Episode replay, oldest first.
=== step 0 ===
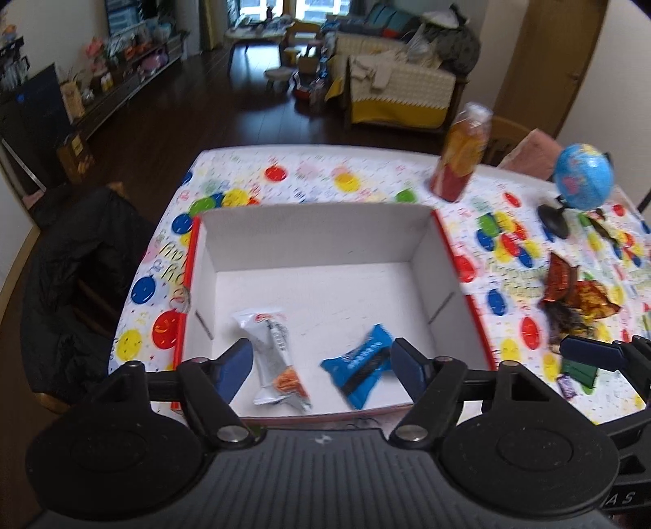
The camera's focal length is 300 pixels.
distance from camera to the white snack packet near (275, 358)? Approximately 28.6 cm.
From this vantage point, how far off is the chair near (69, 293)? Approximately 38.2 cm.
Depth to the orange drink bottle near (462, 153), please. Approximately 44.3 cm.
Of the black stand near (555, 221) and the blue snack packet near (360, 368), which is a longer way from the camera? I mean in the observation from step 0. The black stand.
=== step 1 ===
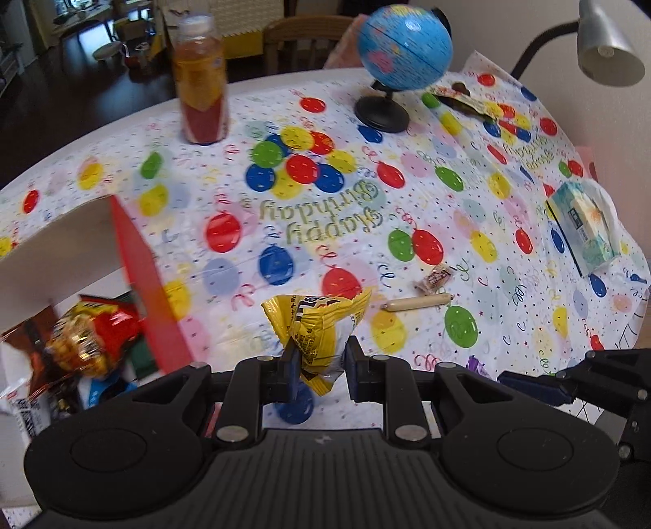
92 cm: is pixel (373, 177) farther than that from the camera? No.
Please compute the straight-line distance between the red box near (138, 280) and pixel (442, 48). Approximately 44.1 cm.
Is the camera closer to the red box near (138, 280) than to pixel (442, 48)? Yes.
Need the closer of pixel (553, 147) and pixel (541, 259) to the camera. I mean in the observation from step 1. Pixel (541, 259).
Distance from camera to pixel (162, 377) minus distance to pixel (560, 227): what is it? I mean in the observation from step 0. Approximately -42.6 cm.
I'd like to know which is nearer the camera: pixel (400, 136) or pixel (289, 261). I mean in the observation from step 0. Pixel (289, 261).
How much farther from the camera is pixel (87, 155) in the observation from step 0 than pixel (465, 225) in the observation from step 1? 119.6 cm.
